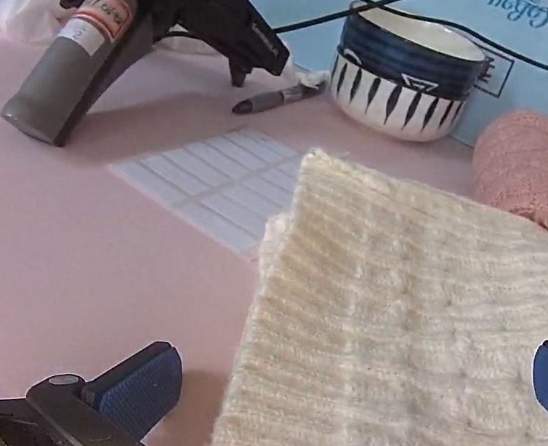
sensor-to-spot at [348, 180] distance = 215 millimeters
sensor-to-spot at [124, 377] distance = 108 millimeters
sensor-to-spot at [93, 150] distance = 259 millimeters
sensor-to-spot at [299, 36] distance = 470 millimeters
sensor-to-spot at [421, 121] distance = 369 millimeters
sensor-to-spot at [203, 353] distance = 170 millimeters
